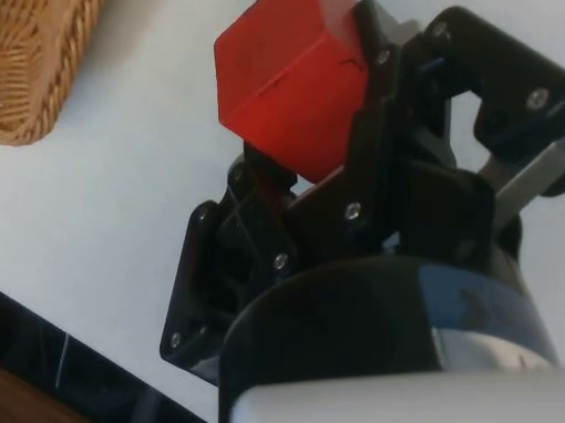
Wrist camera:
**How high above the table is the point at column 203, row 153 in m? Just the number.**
0.000

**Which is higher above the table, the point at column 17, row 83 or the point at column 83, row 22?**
point at column 83, row 22

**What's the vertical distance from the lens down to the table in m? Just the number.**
0.354

